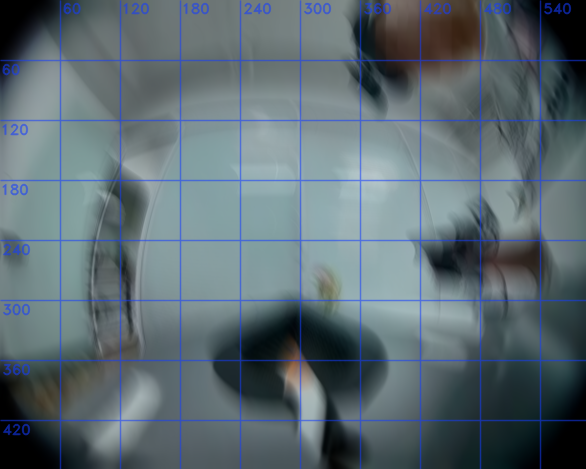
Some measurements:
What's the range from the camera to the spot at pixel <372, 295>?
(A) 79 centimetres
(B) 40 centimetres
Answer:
(A) 79 centimetres
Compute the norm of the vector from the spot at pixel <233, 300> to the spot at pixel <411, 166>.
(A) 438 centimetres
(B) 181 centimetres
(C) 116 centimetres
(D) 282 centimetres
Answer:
(B) 181 centimetres
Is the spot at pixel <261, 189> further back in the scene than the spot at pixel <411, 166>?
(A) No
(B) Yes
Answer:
(A) No
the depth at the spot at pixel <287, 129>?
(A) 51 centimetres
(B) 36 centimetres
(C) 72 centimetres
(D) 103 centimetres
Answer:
(D) 103 centimetres
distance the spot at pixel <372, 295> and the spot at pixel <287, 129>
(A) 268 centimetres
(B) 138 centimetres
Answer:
(B) 138 centimetres
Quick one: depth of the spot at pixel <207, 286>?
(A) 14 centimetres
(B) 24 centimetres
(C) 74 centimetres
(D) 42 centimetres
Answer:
(C) 74 centimetres
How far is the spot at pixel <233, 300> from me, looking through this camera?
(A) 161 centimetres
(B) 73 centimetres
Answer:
(B) 73 centimetres
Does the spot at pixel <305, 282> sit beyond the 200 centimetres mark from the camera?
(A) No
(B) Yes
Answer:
(A) No
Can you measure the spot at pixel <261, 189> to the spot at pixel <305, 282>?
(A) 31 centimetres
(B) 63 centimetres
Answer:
(B) 63 centimetres
